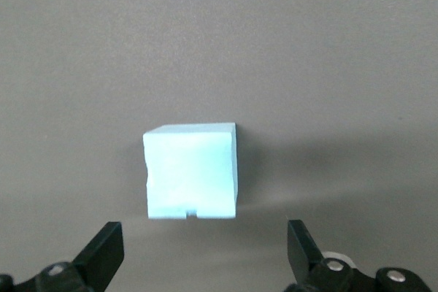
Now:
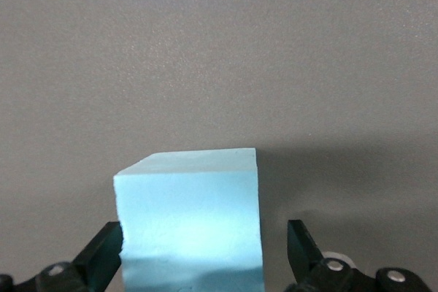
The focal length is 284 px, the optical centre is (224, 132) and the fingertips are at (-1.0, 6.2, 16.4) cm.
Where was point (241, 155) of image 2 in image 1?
[224, 126]
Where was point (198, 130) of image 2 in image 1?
[196, 109]
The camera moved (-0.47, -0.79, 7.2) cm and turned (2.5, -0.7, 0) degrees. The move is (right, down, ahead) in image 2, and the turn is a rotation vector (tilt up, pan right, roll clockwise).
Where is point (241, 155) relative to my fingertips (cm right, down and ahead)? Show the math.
Same point in image 1: (224, 126)
Lens distortion: small
With the camera's turn undone = (224, 126) rotated by (-2.5, 0.7, 0) degrees = (227, 138)
Parallax in y = 138 - 155 = -17 px
Pixels from centre = 138 - 132 = 6 px
Depth = (focal length × move down - pixels from centre × move ahead) / parallax = (284 × (-0.79) - 6 × 7.2) / (-17) = (-224.36 - 43.2) / (-17) = -267.56 / (-17) = 15.7 cm
Right of the camera = (x - centre x) × depth / focal length = (241 - 224) × 15.7 / 284 = 0.9 cm
Down from the camera = (y - centre y) × depth / focal length = (155 - 132) × 15.7 / 284 = 1.3 cm
From the fingertips = (right, down, depth) - fingertips = (0.9, 1.3, 15.7) - (-1.0, 6.2, 16.4) = (1.9, -4.9, -0.7) cm
Would closing now pinch that exact spot? no
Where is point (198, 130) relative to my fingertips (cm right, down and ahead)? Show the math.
Same point in image 1: (196, 109)
Lens distortion: small
With the camera's turn undone = (196, 109) rotated by (-2.5, 0.7, 0) degrees = (200, 121)
Parallax in y = 121 - 130 = -9 px, too small to triangulate
Depth ≈ 17.1 cm
Right of the camera = (x - centre x) × depth / focal length = (198 - 224) × 17.1 / 284 = -1.6 cm
Down from the camera = (y - centre y) × depth / focal length = (130 - 132) × 17.1 / 284 = -0.1 cm
From the fingertips = (right, down, depth) - fingertips = (-1.6, -0.1, 17.1) - (-1.0, 6.2, 16.4) = (-0.6, -6.3, 0.7) cm
Would closing now pinch that exact spot? no
